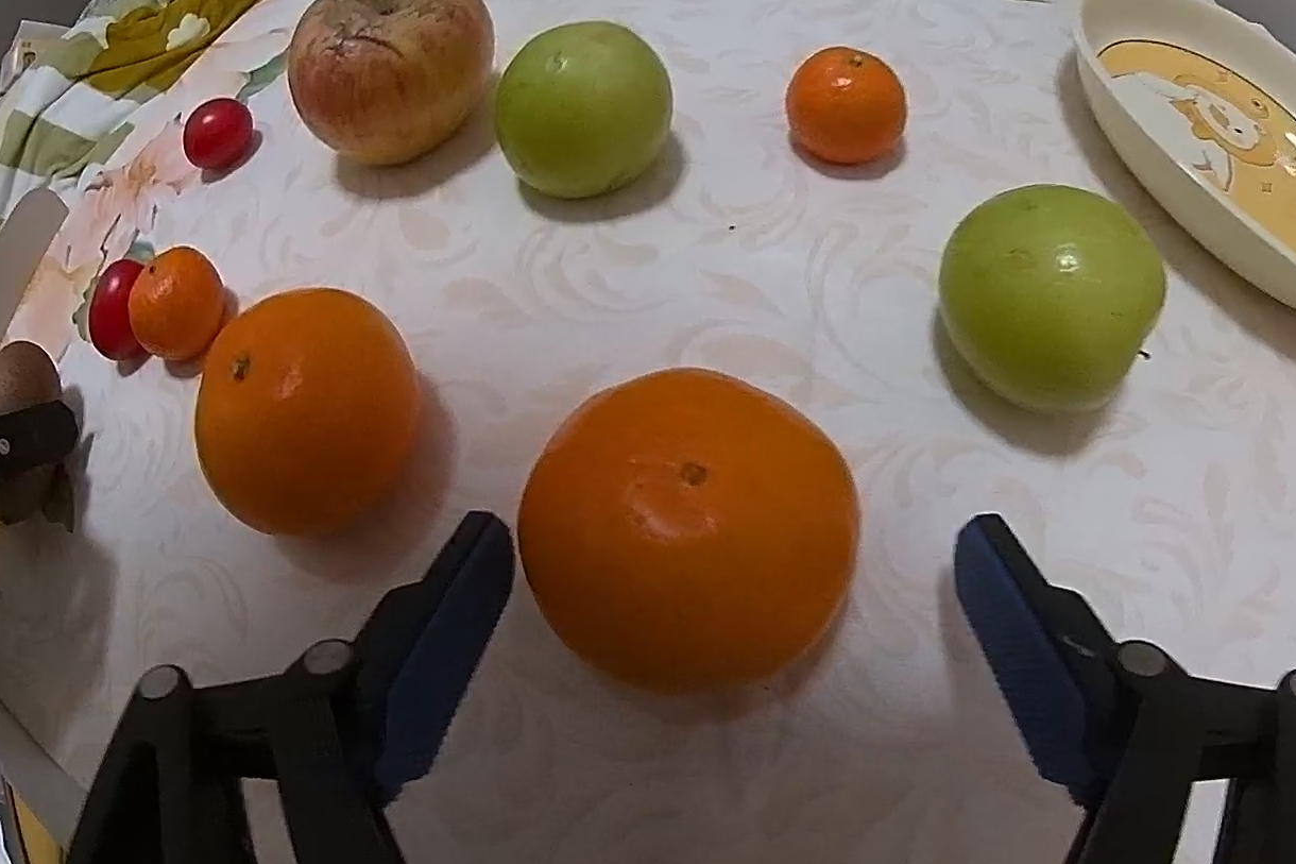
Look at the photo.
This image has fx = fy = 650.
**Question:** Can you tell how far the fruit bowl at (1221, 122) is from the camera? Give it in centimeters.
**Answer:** 21.8 centimetres.

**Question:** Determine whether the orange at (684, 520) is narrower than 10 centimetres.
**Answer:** Yes.

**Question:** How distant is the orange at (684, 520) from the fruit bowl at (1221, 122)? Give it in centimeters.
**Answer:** 28.8 centimetres.

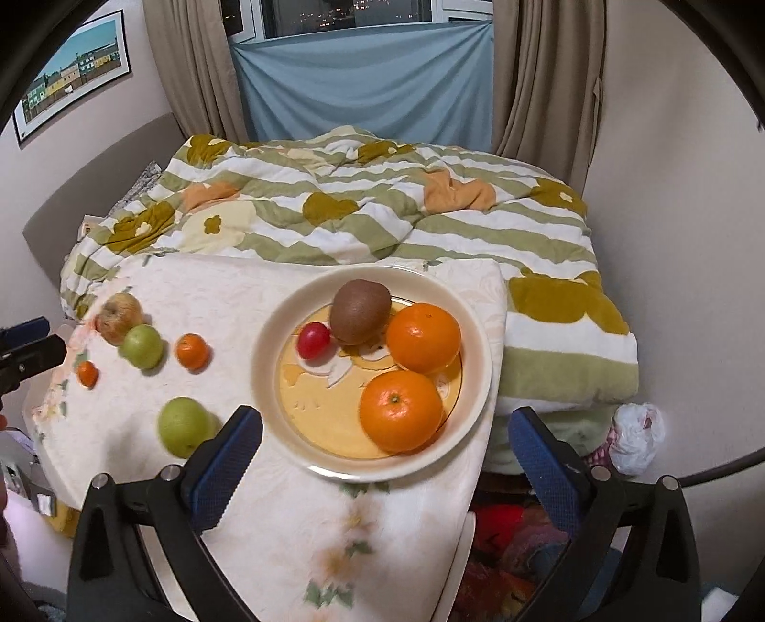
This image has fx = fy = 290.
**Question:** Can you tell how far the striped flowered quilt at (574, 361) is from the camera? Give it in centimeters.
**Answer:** 36.2 centimetres.

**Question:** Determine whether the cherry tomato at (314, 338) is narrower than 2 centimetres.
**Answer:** No.

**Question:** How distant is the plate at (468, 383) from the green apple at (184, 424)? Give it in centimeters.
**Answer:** 23.0 centimetres.

